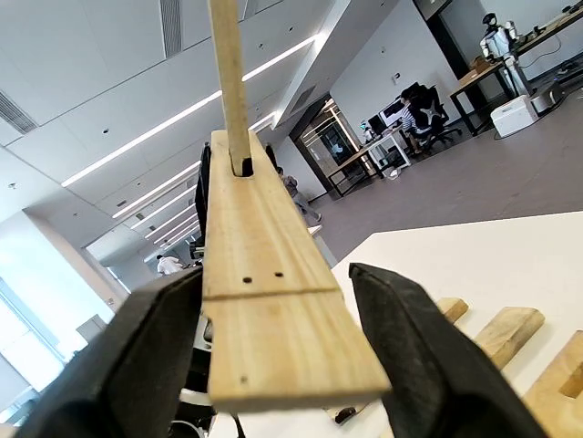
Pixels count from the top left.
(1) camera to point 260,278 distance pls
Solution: It's 8.5 cm away.
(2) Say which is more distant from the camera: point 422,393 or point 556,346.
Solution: Point 556,346.
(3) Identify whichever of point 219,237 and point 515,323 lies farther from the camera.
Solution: Point 515,323 lies farther out.
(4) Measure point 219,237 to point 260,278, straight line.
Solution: roughly 2.7 cm
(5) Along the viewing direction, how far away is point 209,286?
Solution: I'd say 8.2 cm.
